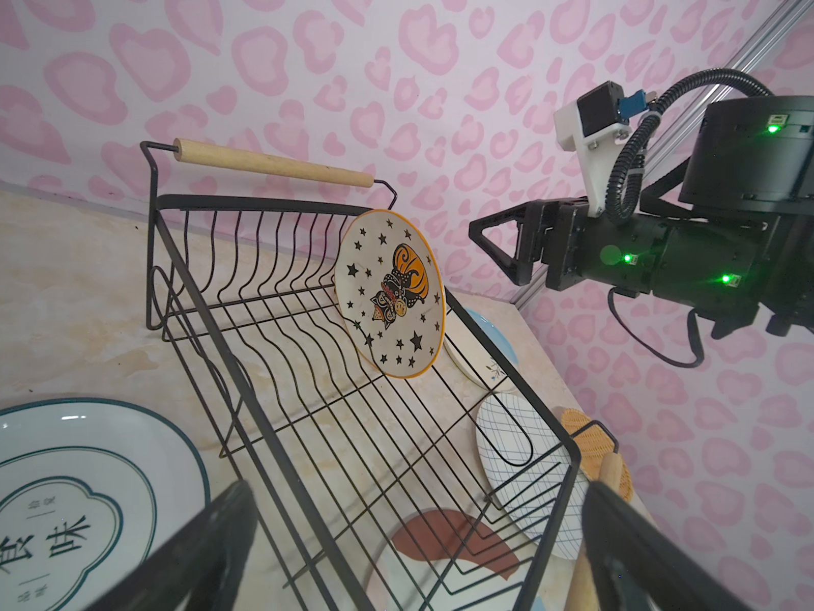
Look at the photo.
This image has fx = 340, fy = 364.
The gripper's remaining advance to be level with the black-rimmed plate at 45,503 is 4.4 inches.
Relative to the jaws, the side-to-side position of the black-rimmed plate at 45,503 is 11.0 inches to the left.
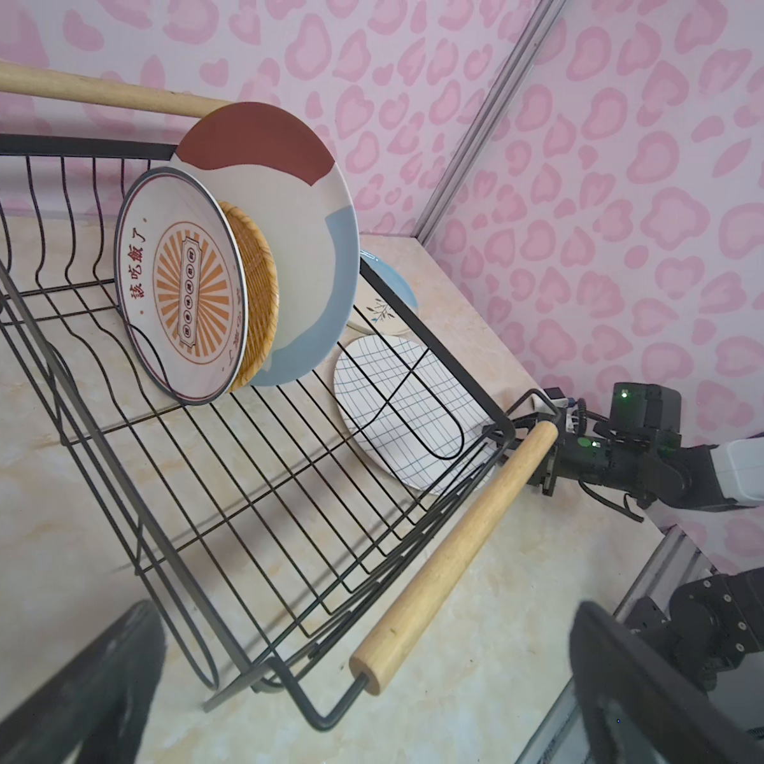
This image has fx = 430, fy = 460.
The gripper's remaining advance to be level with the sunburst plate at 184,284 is 13.6 inches.
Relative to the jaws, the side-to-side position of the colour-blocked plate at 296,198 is 2.2 inches to the left.
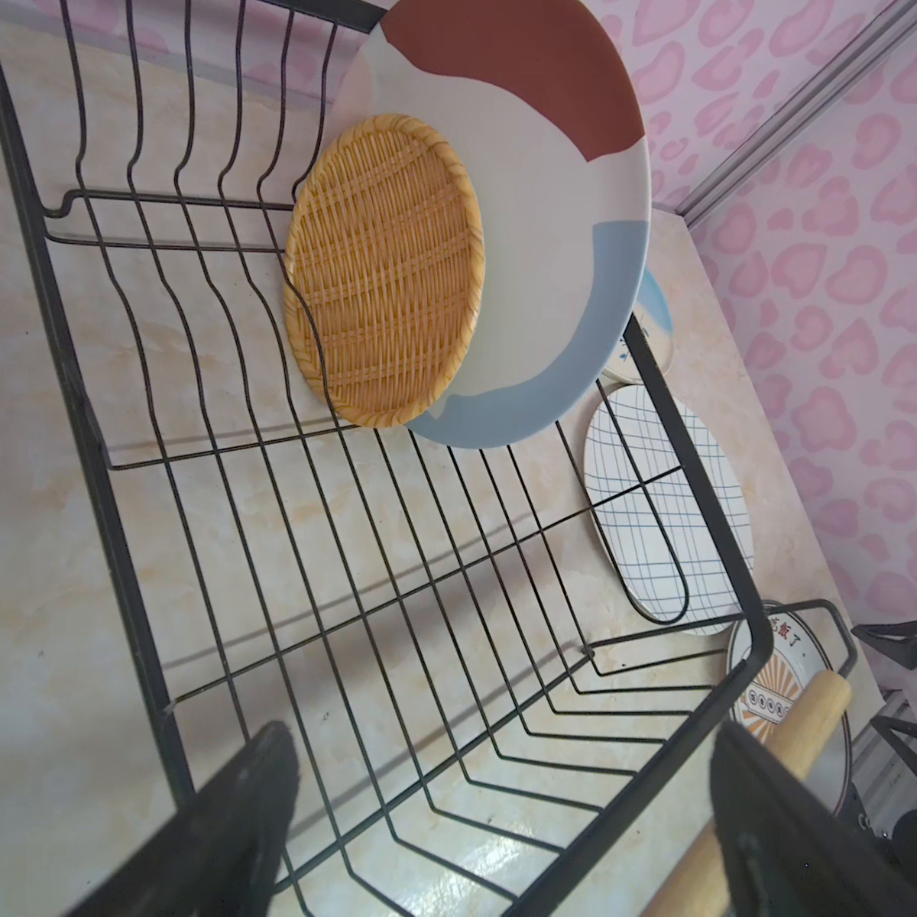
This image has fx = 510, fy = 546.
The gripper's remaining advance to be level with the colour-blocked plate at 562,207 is 9.7 inches.
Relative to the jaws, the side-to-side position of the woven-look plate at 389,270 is 2.6 inches to the left.
